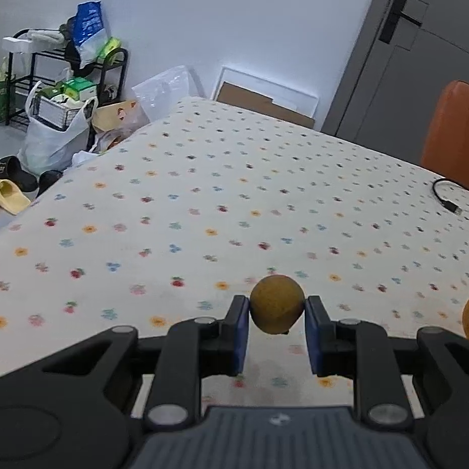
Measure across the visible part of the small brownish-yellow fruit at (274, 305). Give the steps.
Actual span ≈ 2.3 cm
Endpoints: (258, 327), (293, 280)
Span in pixels = √((293 - 258)² + (327 - 280)²) = 59 px
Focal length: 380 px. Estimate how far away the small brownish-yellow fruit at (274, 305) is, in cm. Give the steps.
Distance from the camera = focal length · actual span / span in pixels = 380 · 2.3 / 59 = 14.8 cm
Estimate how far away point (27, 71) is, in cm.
157.9
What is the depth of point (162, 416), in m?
0.058
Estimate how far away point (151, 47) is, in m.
1.554
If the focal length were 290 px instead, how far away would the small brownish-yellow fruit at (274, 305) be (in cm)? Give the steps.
Distance from the camera = focal length · actual span / span in pixels = 290 · 2.3 / 59 = 11.3 cm
